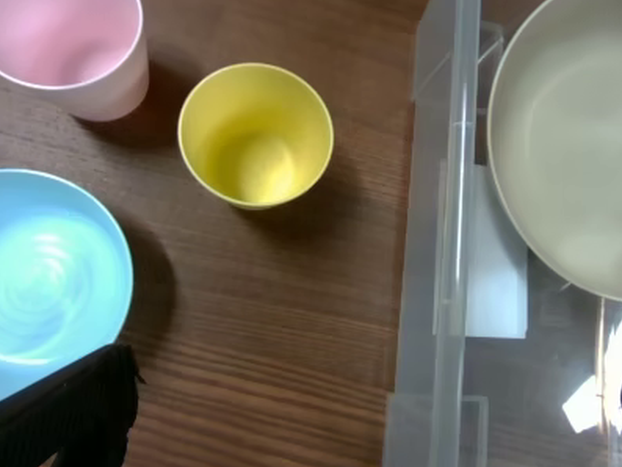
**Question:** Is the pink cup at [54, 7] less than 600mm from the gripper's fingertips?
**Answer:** Yes.

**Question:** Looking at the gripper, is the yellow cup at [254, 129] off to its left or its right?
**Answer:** Left.

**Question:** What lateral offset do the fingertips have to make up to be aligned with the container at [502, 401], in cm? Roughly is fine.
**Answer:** Right: 7cm.

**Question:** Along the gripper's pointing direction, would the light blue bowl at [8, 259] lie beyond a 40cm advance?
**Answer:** No.

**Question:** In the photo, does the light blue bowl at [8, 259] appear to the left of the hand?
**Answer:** Yes.

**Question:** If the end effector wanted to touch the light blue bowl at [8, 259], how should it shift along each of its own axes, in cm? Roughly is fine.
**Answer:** Left: 21cm, down: 9cm and forward: 17cm.

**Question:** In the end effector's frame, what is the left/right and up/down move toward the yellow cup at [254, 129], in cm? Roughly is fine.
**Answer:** Left: 8cm and down: 4cm.

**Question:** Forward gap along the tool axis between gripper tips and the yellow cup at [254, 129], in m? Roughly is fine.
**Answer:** About 0.24m.

